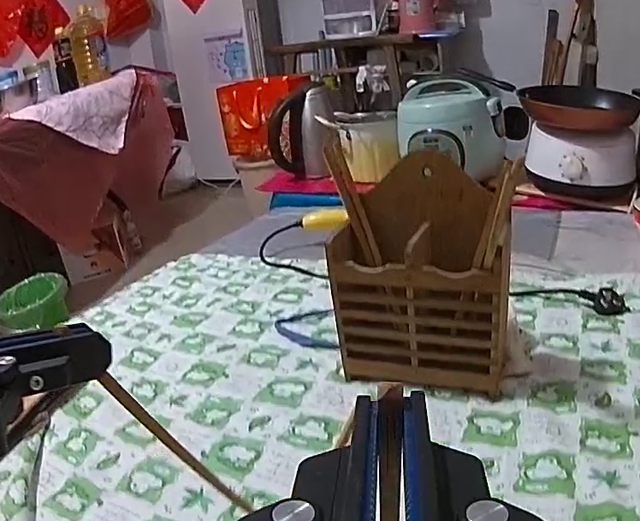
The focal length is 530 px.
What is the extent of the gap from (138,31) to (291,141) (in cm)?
226.2

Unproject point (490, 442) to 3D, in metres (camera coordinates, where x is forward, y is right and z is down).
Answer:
(0.368, 0.127, 0.139)

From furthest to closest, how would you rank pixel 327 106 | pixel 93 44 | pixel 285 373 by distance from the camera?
pixel 93 44 > pixel 327 106 > pixel 285 373

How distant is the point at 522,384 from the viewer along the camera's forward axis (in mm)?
429

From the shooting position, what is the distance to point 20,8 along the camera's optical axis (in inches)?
83.72

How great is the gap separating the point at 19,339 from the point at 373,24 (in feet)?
7.54

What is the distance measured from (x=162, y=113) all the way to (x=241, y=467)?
2.03 meters

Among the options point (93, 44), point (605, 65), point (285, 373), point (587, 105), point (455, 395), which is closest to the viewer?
point (455, 395)

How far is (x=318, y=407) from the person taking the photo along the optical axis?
17.52 inches

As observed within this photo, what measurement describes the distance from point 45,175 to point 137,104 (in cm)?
53.4

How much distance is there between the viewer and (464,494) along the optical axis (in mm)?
83

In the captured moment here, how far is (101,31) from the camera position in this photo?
1846mm

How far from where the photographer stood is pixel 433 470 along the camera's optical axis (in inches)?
3.51

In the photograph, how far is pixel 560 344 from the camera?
1.576 feet

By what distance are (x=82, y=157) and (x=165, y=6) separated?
127.3cm

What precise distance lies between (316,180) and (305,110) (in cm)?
16.8

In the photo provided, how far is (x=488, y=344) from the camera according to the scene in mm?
408

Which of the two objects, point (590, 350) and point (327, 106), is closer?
point (590, 350)

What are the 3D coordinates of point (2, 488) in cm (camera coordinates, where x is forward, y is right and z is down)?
(35.3, -27.4, 18.4)

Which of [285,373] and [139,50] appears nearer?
[285,373]

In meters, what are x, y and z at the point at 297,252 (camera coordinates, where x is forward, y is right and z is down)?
(0.822, -0.035, -0.013)

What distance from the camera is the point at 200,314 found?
0.65 m
